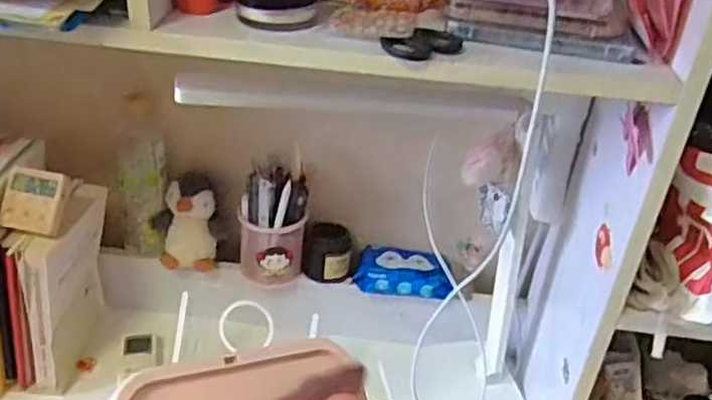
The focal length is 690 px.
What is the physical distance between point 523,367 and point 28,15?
0.707m

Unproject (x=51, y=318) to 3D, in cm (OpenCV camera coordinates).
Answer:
(-34.6, 13.5, 78.7)

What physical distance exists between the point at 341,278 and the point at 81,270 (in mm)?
327

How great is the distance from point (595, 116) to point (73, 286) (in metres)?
0.631

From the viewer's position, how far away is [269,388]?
1.048 feet

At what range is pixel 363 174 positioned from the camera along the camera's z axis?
913mm

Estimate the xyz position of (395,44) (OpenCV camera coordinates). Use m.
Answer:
(0.030, -0.117, 0.523)

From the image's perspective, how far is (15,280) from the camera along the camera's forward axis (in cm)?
75.4

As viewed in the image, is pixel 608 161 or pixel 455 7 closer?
pixel 455 7

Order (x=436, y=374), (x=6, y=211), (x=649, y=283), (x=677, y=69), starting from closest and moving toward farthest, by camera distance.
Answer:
(x=677, y=69) → (x=649, y=283) → (x=6, y=211) → (x=436, y=374)

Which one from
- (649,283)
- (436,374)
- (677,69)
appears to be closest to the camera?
(677,69)

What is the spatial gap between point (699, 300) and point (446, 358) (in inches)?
14.41

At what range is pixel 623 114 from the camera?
2.040 ft

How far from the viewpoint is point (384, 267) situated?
34.98 inches

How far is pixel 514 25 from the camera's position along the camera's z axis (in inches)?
21.30

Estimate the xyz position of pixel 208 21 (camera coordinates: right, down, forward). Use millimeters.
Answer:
(-116, -140, 542)

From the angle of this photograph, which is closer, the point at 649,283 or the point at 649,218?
the point at 649,218

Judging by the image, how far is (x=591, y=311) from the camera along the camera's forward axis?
2.151ft

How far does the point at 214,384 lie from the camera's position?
0.311 meters

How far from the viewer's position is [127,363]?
86.3 cm

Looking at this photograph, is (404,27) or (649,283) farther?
(649,283)

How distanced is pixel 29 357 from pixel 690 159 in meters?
0.735

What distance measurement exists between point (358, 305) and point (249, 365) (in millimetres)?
605
